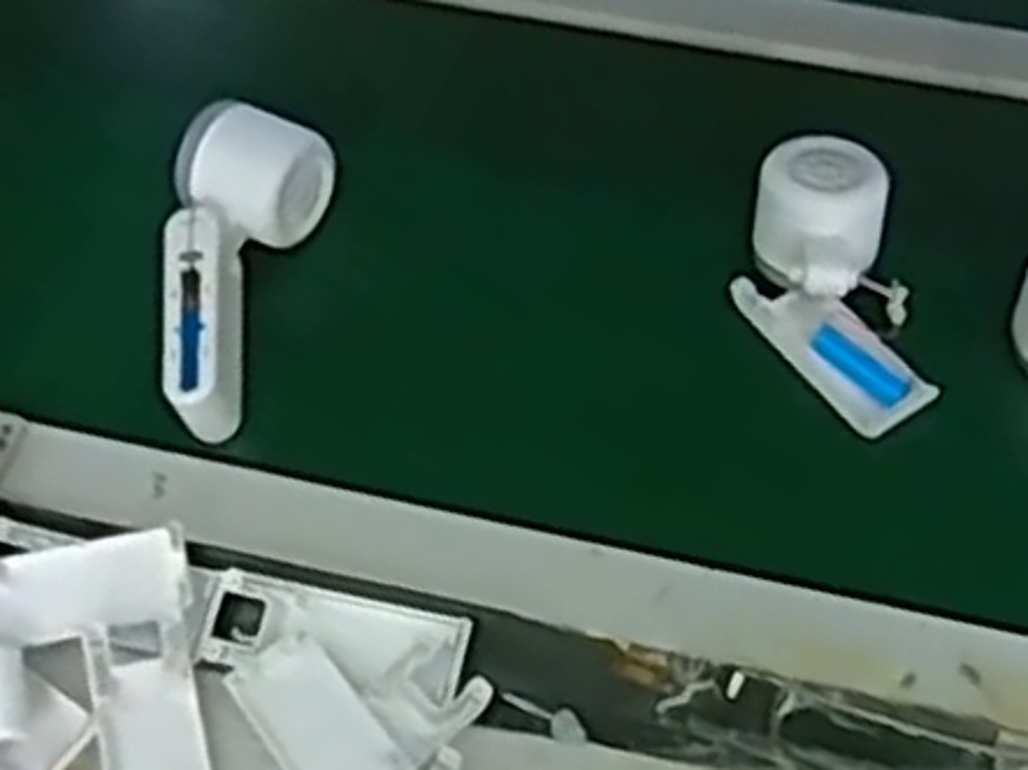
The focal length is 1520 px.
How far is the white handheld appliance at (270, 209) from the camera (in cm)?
69.6
